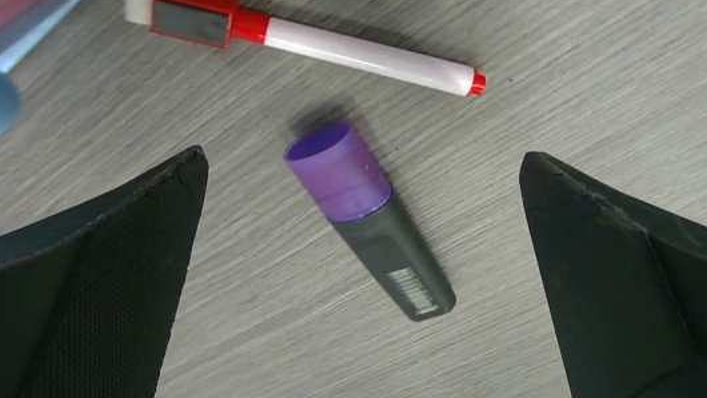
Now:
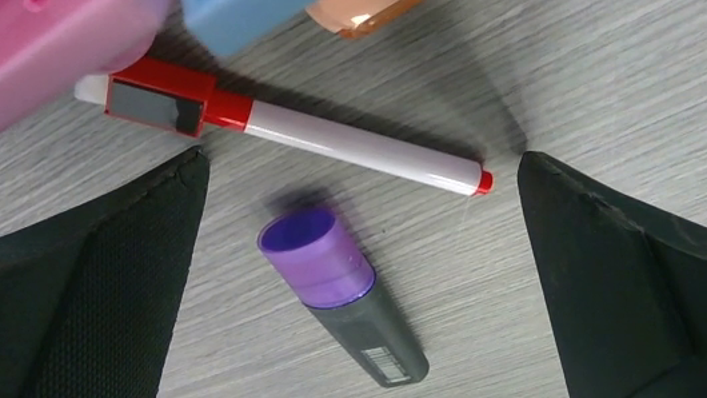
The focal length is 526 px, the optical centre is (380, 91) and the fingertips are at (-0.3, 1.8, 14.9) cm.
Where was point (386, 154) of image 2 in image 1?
[392, 62]
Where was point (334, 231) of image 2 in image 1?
[349, 138]
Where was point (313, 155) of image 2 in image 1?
[327, 69]
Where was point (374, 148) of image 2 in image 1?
[381, 57]
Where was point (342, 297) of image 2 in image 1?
[361, 207]
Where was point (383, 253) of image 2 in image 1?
[399, 173]
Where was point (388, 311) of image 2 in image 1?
[409, 231]
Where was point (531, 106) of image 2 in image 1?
[510, 7]
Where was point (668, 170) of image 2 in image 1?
[649, 64]
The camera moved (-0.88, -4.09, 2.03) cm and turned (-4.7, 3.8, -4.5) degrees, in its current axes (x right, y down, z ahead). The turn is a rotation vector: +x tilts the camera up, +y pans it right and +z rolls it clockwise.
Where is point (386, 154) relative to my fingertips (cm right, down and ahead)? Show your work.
Same point in image 1: (392, 62)
Lens distortion: small
Corrected for the turn = (392, 62) rotated by (4.7, -3.8, 4.5) degrees = (361, 18)
Shift in y = 18 - 154 = -136 px
Pixels from centre = 18 - 91 = -73 px
Depth = (focal length × move down - pixels from centre × move ahead) / shift = (526 × (-4.09) - (-73) × 2.03) / (-136) = (-2151.34 - (-148.19)) / (-136) = -2003.15 / (-136) = 14.7 cm
Right of the camera = (x - centre x) × depth / focal length = (386 - 380) × 14.7 / 526 = 0.2 cm
Down from the camera = (y - centre y) × depth / focal length = (154 - 91) × 14.7 / 526 = 1.8 cm
Offset = (right, down, depth) - fingertips = (0.2, 1.8, 14.7) - (-0.3, 1.8, 14.9) = (0.5, 0.0, -0.2) cm
Is that point where the fingertips would close? yes
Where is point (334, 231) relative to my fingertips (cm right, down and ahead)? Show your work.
Same point in image 1: (349, 138)
Lens distortion: small
Corrected for the turn = (349, 138) rotated by (4.7, -3.8, 4.5) degrees = (312, 91)
Shift in y = 91 - 231 = -140 px
Pixels from centre = 91 - 91 = 0 px
Depth = (focal length × move down - pixels from centre × move ahead) / shift = (526 × (-4.09) - 0 × 2.03) / (-140) = (-2151.34 - 0) / (-140) = -2151.34 / (-140) = 15.4 cm
Right of the camera = (x - centre x) × depth / focal length = (334 - 380) × 15.4 / 526 = -1.3 cm
Down from the camera = (y - centre y) × depth / focal length = (231 - 91) × 15.4 / 526 = 4.1 cm
Offset = (right, down, depth) - fingertips = (-1.3, 4.1, 15.4) - (-0.3, 1.8, 14.9) = (-1.0, 2.3, 0.5) cm
Is that point where the fingertips would close? no
